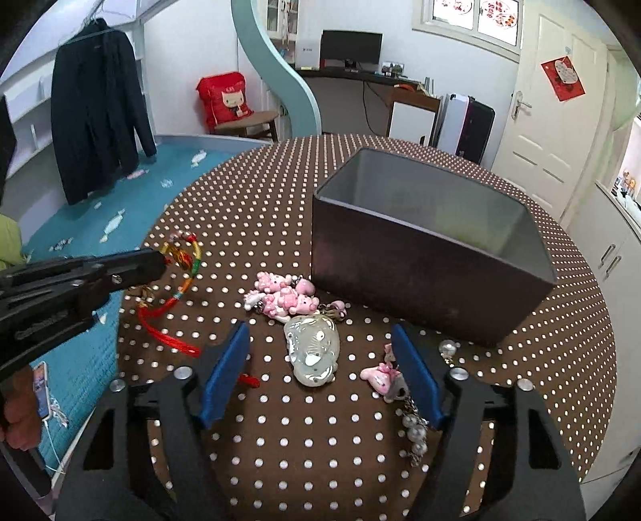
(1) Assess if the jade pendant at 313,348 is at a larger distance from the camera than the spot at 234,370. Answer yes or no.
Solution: Yes.
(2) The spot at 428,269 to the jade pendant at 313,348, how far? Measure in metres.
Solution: About 0.073 metres.
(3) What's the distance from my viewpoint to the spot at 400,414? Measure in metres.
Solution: About 0.108 metres.
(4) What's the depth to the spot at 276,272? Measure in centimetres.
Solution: About 17.5 centimetres.
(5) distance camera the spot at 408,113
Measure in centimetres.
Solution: About 124.3 centimetres.
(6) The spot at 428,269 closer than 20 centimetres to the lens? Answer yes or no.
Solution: Yes.
